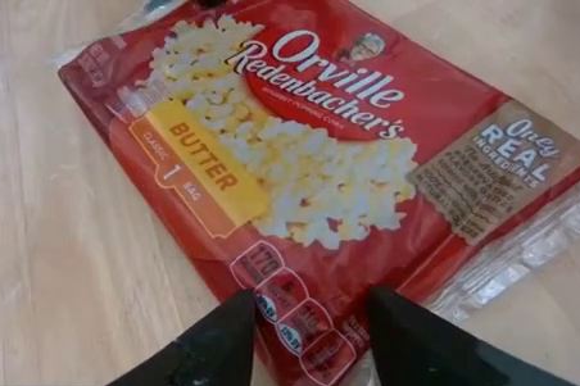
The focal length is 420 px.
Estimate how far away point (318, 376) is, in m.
0.101
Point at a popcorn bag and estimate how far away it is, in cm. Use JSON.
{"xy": [336, 167], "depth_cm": 12.1}
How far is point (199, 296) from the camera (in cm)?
12.2
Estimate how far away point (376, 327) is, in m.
0.098
